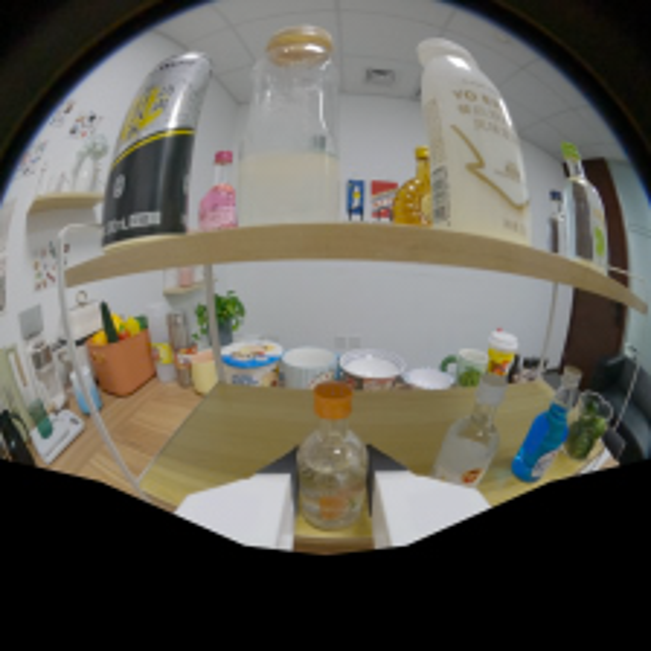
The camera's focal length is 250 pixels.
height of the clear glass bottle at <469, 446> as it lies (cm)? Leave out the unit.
9.9
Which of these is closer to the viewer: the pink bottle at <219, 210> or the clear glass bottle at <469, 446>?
clear glass bottle
